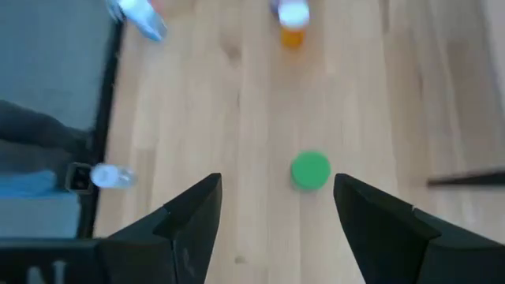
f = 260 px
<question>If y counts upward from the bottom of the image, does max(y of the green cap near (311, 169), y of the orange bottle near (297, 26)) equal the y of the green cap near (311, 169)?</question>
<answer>No.</answer>
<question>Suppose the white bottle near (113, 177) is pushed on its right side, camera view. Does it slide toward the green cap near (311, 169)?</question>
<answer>No.</answer>
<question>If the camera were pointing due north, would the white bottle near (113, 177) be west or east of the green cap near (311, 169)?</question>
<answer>West.</answer>
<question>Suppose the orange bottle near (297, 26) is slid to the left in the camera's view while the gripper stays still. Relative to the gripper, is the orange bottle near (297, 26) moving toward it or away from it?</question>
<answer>Toward it.</answer>
